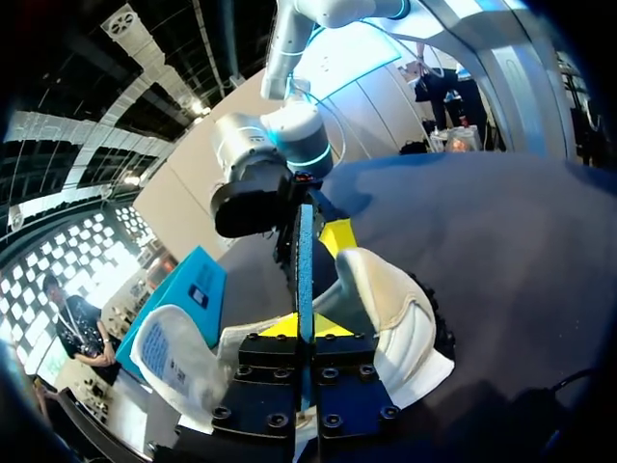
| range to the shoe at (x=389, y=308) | 3.3 inches |
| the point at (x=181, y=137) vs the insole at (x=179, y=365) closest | the insole at (x=179, y=365) |
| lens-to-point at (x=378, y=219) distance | 13.6 inches |
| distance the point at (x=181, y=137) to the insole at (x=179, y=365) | 288.4 inches |
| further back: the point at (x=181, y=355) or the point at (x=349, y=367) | the point at (x=181, y=355) |
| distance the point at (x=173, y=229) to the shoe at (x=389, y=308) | 109.2 inches |
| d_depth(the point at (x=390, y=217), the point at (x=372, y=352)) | 9.9 inches |
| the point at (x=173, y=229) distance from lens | 87.4 inches |
